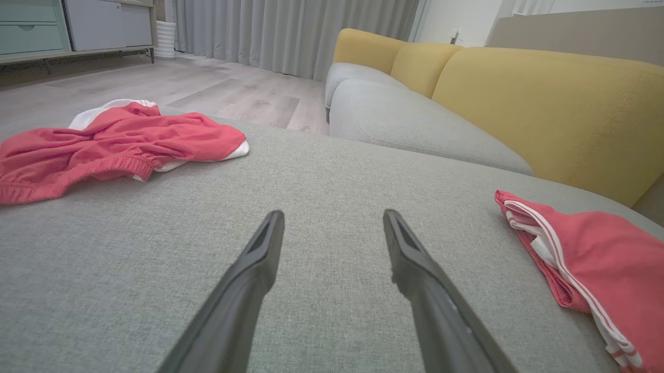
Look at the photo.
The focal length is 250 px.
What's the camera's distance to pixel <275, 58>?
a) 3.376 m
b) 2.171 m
a
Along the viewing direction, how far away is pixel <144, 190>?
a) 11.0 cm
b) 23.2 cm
b
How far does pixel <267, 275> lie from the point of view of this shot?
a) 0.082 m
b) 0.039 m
a
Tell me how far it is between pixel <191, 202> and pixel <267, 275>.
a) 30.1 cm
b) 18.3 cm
b
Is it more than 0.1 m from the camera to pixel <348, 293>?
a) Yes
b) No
a
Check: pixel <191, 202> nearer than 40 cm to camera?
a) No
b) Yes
b
